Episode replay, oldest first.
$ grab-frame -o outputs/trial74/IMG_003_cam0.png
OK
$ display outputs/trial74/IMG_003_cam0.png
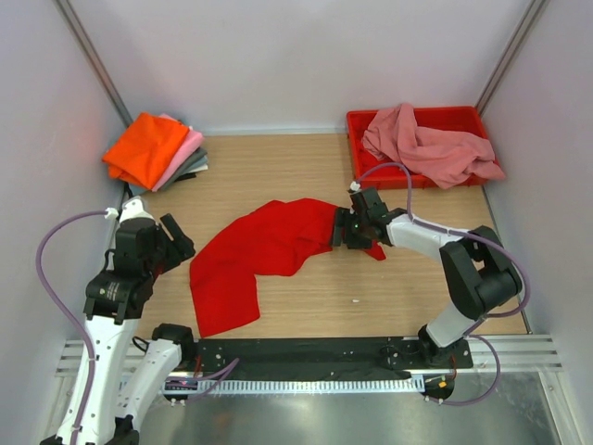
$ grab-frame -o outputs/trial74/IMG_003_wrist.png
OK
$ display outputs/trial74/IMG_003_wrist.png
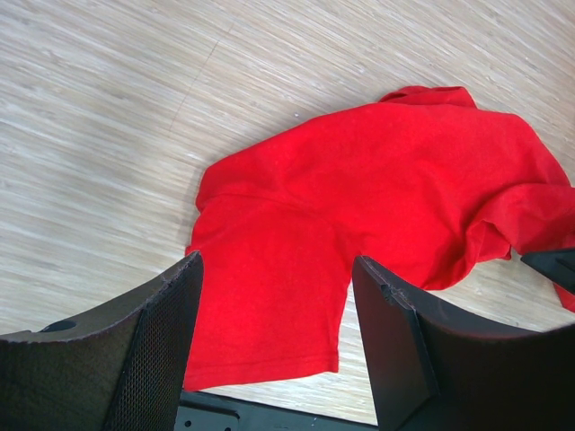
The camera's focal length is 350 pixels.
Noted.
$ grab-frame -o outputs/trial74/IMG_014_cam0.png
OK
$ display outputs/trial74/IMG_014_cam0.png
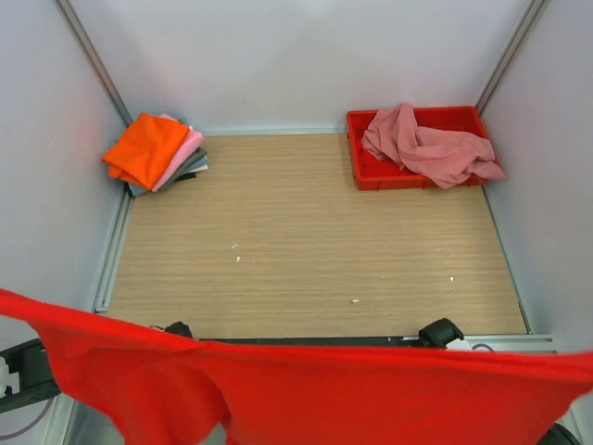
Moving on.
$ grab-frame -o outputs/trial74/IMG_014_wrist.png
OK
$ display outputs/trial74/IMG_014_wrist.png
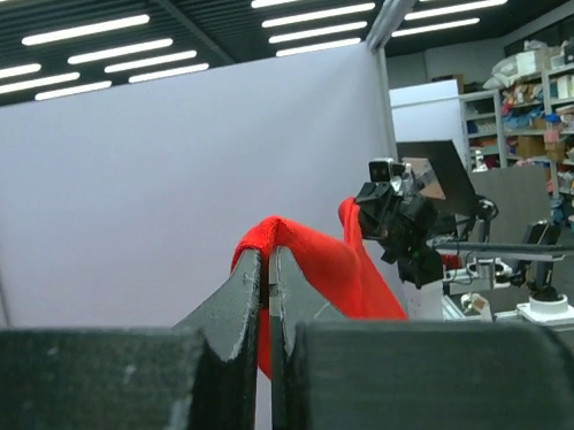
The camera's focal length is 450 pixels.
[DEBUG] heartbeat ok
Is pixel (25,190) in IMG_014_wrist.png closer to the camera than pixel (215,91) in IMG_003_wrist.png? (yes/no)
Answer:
no
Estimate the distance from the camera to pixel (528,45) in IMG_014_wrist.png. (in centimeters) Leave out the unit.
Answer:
438
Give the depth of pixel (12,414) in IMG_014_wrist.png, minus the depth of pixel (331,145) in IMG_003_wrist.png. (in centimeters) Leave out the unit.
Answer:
-33
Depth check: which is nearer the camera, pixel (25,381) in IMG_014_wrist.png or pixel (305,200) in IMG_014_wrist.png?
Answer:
pixel (25,381) in IMG_014_wrist.png
